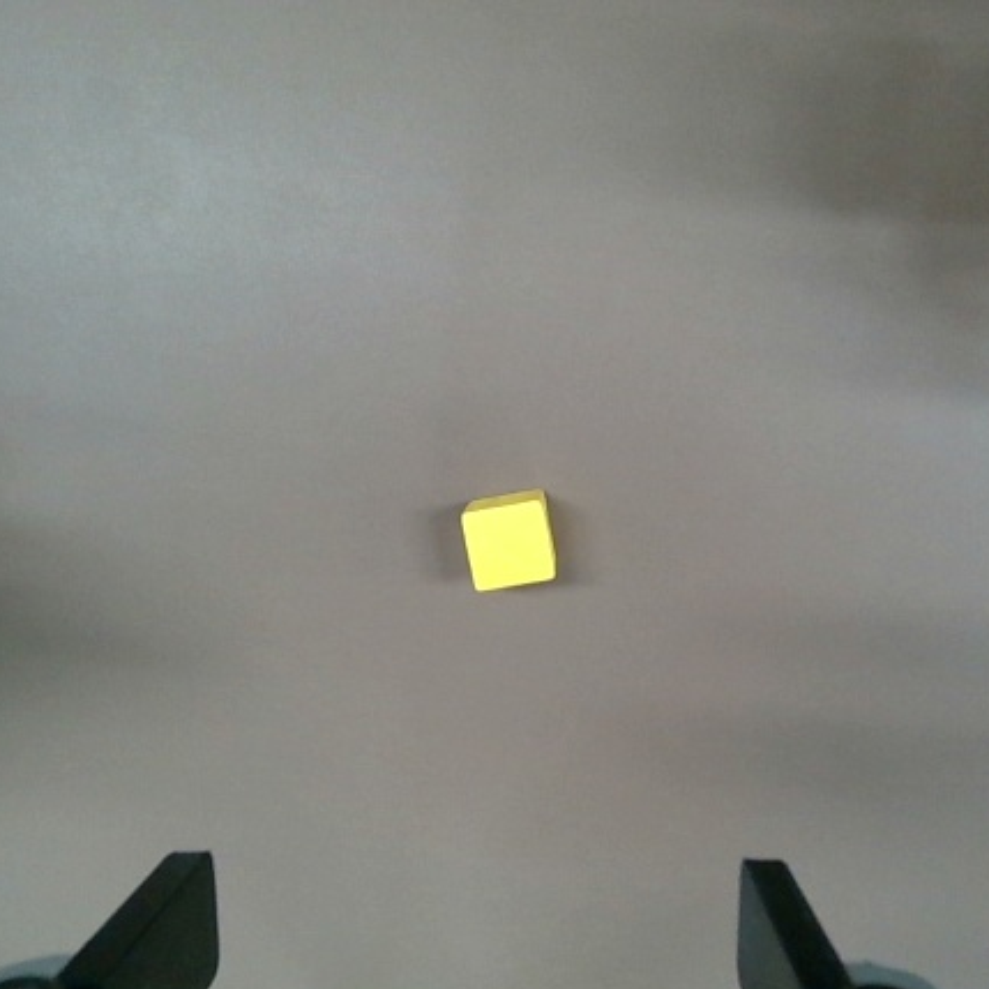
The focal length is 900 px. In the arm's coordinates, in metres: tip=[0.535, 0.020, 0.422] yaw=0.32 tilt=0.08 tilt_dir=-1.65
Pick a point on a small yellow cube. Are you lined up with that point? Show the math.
Small yellow cube: at (506, 529)
Going straight down, the gripper lands at: (539, 541)
Gap right in the image ≈ -0.020 m
Gap up in the image ≈ 0.008 m
Image right, in the arm's axes = (cos(yaw), sin(yaw)) = (cos(0.32), sin(0.32)) = (0.949, 0.315)
Image up, in the arm's axes = (-sin(yaw), cos(yaw)) = (-0.315, 0.949)
Move = gap right × image right + gap up × image up = -0.020 × (0.949, 0.315) + 0.008 × (-0.315, 0.949) = (-0.022, 0.001) m
Target = tip + move = (0.535, 0.020) + (-0.022, 0.001) = (0.513, 0.021) m
Distance to move = √((-0.022)² + 0.001²) = 0.022 m
Lined up (within 0.02 m)? 0.022 ≥ 0.02, so no
